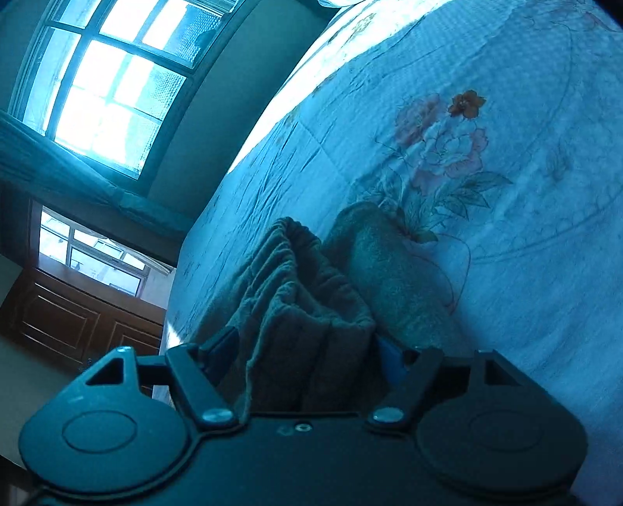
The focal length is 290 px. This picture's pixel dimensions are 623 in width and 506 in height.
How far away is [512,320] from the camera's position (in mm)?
100

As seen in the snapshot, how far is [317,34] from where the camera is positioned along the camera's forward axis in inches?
49.24

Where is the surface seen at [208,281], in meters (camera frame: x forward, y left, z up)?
(0.628, 0.220, -0.036)

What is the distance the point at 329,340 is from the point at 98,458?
3.95 inches

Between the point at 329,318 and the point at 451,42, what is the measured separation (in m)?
0.285

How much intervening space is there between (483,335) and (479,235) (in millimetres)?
54

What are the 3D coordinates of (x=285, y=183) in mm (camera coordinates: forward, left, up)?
(433, 31, 126)

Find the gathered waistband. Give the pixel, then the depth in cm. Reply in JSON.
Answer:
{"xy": [311, 249], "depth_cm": 17.9}

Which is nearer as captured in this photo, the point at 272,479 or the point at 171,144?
the point at 272,479

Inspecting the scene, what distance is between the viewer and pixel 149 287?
148.64 inches

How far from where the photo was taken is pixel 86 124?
4.800ft

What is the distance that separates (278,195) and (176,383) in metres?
0.388

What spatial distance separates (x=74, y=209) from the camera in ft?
5.044

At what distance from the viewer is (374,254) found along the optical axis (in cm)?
16.1

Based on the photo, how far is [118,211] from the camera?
160.9 cm

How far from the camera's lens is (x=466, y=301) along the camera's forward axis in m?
0.126

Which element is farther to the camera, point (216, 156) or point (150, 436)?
point (216, 156)

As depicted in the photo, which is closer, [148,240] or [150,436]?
[150,436]
